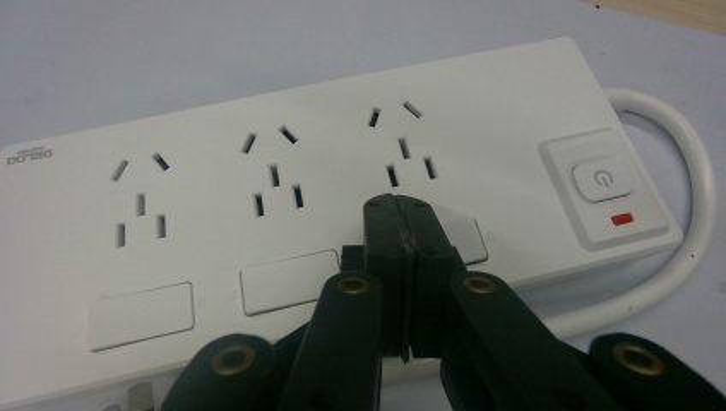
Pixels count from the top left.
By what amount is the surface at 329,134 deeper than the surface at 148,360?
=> About 2.6 cm
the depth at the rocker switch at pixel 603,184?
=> About 11.7 cm
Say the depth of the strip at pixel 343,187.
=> About 12.1 cm
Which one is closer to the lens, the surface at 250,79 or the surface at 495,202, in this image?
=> The surface at 495,202
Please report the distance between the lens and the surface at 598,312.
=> About 11.8 cm
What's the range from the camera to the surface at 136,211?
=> About 11.9 cm
